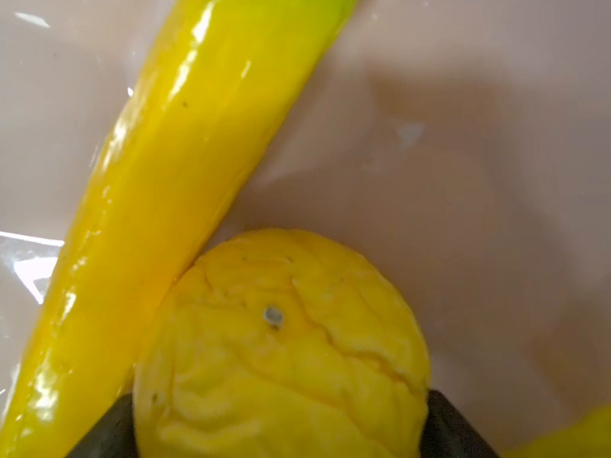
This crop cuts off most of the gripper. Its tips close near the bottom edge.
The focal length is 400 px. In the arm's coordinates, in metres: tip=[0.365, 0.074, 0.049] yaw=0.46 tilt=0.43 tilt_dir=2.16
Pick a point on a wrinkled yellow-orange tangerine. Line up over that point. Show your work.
Wrinkled yellow-orange tangerine: at (276, 396)
Where the gripper would land: (285, 427)
Error right in the image ≈ -0.001 m
Error up in the image ≈ 0.018 m
Image right, in the arm's axes = (cos(yaw), sin(yaw)) = (cos(0.46), sin(0.46)) = (0.896, 0.444)
Image up, in the arm's axes = (-sin(yaw), cos(yaw)) = (-0.444, 0.896)
Move = error right × image right + error up × image up = -0.001 × (0.896, 0.444) + 0.018 × (-0.444, 0.896) = (-0.009, 0.016) m
Goal = tip + move = (0.365, 0.074) + (-0.009, 0.016) = (0.356, 0.090) m
Length of the move = √((-0.009)² + 0.016²) = 0.018 m
Lined up already (within 0.02 m)? 0.018 < 0.02, so yes
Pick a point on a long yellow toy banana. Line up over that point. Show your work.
Long yellow toy banana: at (191, 148)
Where the gripper would land: (285, 427)
Error right in the image ≈ -0.020 m
Error up in the image ≈ 0.061 m
Image right, in the arm's axes = (cos(yaw), sin(yaw)) = (cos(0.46), sin(0.46)) = (0.896, 0.444)
Image up, in the arm's axes = (-sin(yaw), cos(yaw)) = (-0.444, 0.896)
Move = error right × image right + error up × image up = -0.020 × (0.896, 0.444) + 0.061 × (-0.444, 0.896) = (-0.045, 0.046) m
Goal = tip + move = (0.365, 0.074) + (-0.045, 0.046) = (0.320, 0.120) m
Length of the move = √((-0.045)² + 0.046²) = 0.064 m
Lined up already (within 0.02 m)? 0.064 ≥ 0.02, so no
